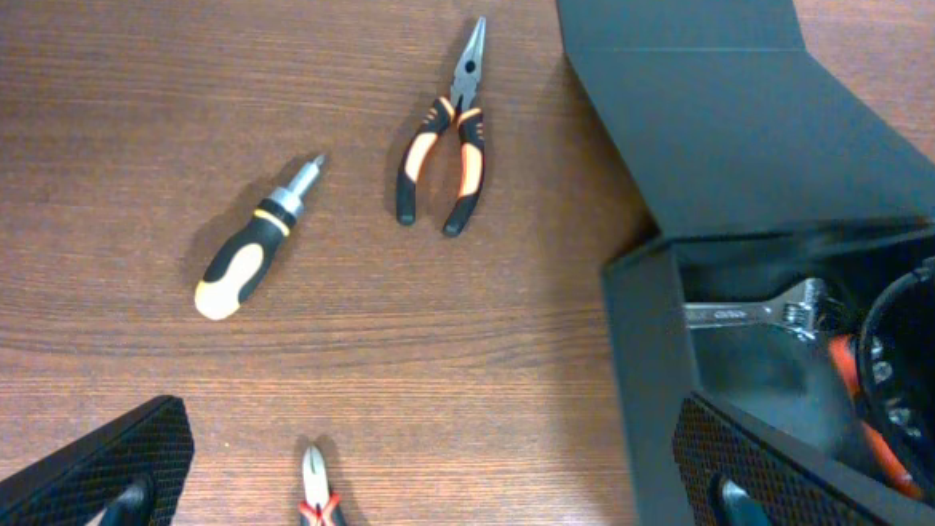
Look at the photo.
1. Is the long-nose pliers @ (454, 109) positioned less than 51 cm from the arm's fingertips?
yes
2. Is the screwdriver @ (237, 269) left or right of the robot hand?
left
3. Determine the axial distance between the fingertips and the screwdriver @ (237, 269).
roughly 18.2 cm
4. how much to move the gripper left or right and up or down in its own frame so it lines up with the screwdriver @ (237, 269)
left: 11.0 cm / down: 7.1 cm
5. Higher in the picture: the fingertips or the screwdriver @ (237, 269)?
the screwdriver @ (237, 269)
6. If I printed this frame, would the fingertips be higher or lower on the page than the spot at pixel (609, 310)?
lower
